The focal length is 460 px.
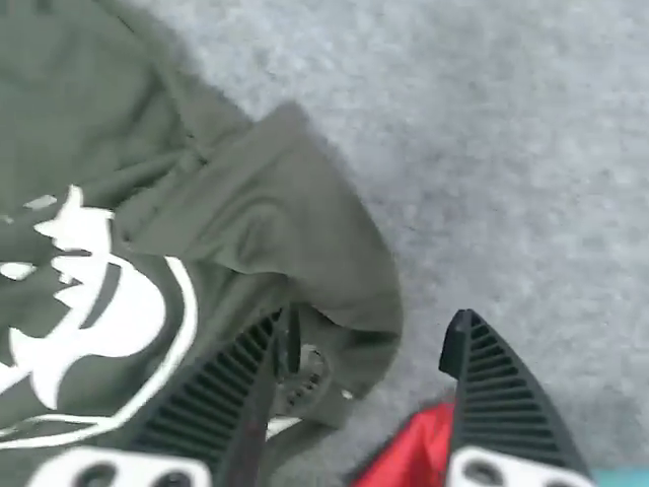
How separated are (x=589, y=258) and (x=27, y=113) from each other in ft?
0.91

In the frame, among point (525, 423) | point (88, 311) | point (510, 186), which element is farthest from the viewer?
point (510, 186)

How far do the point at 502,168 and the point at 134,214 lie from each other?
17.5 cm

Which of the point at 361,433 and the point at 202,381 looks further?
the point at 361,433

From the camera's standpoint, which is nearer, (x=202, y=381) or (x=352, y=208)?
(x=202, y=381)

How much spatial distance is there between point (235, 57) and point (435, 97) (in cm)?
9.6

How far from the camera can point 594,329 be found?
251 millimetres

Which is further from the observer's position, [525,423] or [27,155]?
[27,155]

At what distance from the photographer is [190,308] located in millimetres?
187

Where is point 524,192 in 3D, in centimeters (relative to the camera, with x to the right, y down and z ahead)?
(10.5, -2.4, 23.7)

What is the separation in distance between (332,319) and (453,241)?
7.8cm

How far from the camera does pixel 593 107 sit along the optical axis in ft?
0.80

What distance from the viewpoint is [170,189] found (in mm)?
190

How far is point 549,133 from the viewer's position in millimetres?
238

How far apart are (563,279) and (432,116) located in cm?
11.1

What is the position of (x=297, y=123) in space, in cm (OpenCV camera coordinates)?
(-0.9, -5.2, 20.6)

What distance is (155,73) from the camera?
0.20 metres

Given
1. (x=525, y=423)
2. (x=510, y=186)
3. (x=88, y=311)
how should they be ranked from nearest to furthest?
(x=525, y=423)
(x=88, y=311)
(x=510, y=186)

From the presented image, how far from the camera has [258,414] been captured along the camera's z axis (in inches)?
3.92

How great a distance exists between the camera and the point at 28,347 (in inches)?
7.15

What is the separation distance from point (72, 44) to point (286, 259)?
0.13 meters

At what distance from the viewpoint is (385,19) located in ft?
0.71

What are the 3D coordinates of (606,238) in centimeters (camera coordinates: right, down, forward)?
(15.5, 0.0, 25.0)
